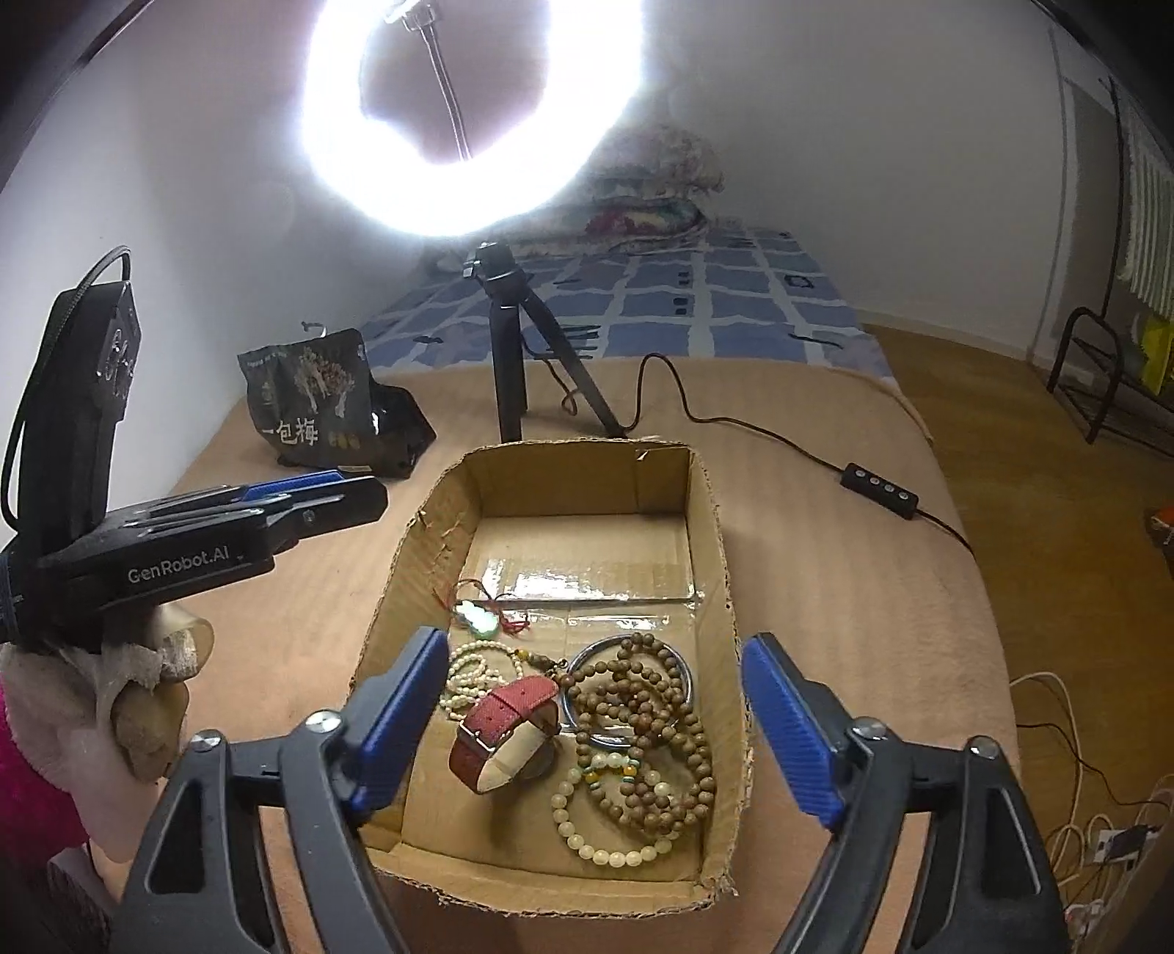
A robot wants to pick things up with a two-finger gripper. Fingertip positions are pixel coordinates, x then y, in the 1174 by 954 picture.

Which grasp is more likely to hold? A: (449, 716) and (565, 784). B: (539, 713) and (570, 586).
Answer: A

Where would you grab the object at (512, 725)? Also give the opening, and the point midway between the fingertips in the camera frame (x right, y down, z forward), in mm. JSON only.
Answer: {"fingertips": [[460, 704], [566, 780]], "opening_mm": 67, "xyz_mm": [-38, 109, 191]}

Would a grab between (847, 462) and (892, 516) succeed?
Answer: No

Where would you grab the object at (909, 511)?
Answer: [[836, 472], [922, 512]]

